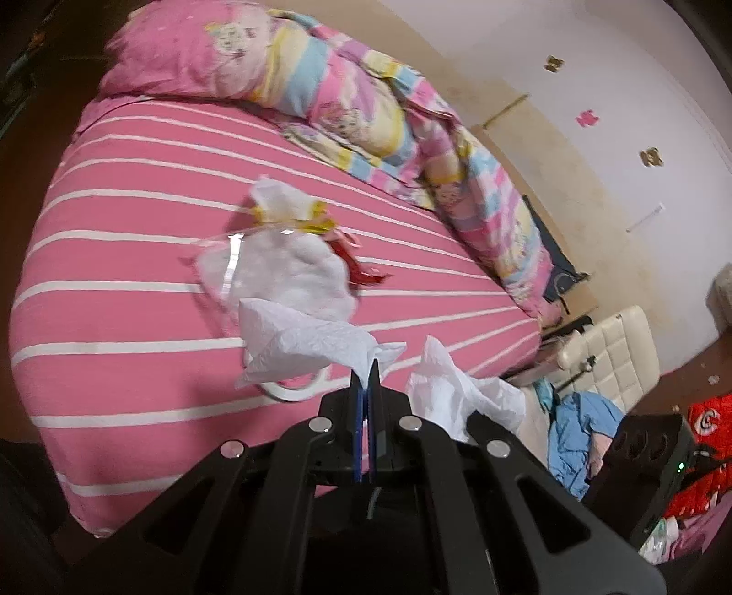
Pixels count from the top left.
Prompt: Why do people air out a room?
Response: People air out a room to bring in fresh air and clear away stale smells and moisture.

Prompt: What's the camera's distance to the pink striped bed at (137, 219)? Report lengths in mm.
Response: 241 millimetres or so.

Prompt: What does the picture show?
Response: A black gripper holds a crumpled white tissue over a bed with a pink and white striped sheet, with a colourful quilt bunched along the far side.

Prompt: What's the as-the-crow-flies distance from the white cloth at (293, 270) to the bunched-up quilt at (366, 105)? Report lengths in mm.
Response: Straight line: 502 millimetres.

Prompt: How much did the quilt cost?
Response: The photo can't show what the quilt cost, so I can't tell.

